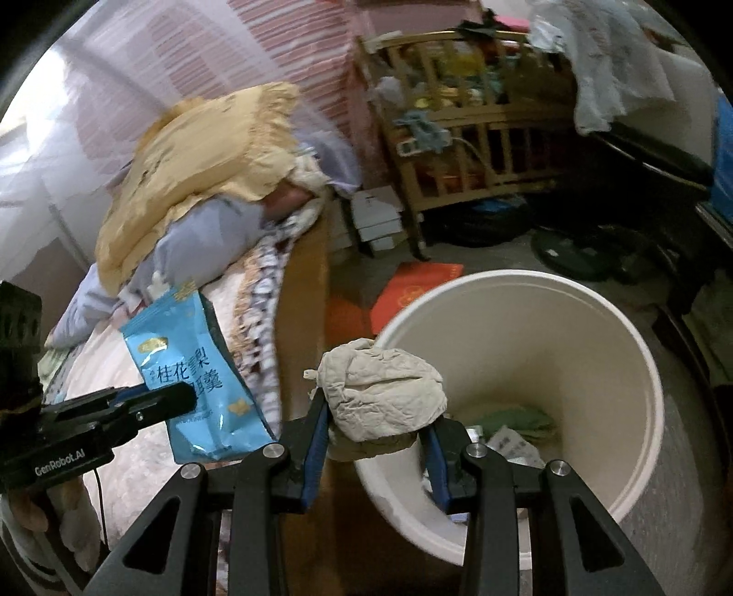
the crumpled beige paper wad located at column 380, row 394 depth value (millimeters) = 99
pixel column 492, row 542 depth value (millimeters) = 43
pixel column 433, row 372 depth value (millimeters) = 107
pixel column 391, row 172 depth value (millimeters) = 1265
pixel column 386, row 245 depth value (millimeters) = 1114
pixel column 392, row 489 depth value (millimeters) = 178
